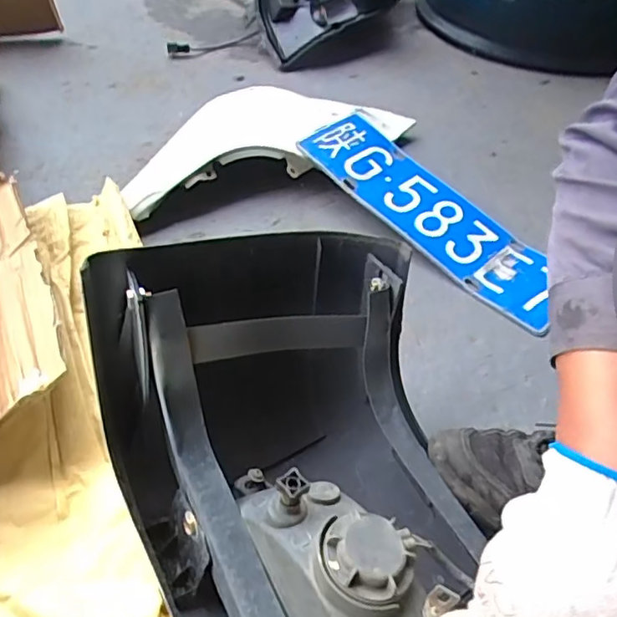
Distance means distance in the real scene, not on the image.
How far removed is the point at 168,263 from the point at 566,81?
3.302 feet

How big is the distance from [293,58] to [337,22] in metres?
0.127

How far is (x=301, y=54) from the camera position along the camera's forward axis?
44.82 inches

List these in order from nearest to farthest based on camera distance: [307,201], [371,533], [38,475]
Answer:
[371,533] < [38,475] < [307,201]

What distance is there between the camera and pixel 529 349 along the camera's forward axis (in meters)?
0.669

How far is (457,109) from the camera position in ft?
3.528

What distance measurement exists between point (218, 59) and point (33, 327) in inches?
32.69

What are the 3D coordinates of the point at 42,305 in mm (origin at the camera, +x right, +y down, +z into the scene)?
(-257, -3, 546)

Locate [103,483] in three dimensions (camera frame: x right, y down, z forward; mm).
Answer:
(-186, 159, 513)

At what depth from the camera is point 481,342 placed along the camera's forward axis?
679 millimetres

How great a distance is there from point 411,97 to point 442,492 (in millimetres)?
837

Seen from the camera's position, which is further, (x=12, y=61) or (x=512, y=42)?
(x=512, y=42)

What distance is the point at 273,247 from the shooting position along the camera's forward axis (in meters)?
0.492

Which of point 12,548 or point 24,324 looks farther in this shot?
point 24,324

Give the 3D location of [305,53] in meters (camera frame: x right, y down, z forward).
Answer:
(-0.006, -0.516, 1.144)

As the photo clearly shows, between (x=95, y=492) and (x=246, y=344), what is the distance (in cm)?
20.3

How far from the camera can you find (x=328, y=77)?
1158mm

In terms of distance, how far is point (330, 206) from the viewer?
32.91 inches

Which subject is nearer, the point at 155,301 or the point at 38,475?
the point at 155,301

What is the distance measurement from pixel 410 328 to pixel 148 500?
355 mm

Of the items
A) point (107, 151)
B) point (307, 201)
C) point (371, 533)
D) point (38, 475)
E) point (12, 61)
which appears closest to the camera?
point (371, 533)

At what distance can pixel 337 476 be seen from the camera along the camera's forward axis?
53.5 centimetres

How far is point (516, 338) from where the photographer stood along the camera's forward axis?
68.4cm
